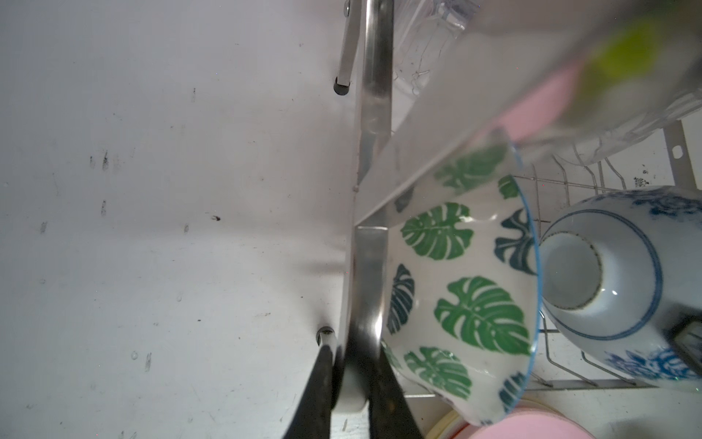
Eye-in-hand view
In this image, the depth of the surface at x=139, y=56 is roughly 230 mm.
The camera sees the surface at x=505, y=408 at a depth of 84 mm.
The depth of the surface at x=325, y=66 is 264 mm.
Measured from the camera, the surface at x=223, y=132 is 231 mm away.
The distance between the lens and the surface at x=374, y=341 is 79 mm.
Going straight from the surface at x=324, y=356 to the surface at x=139, y=56 covers 299 mm.
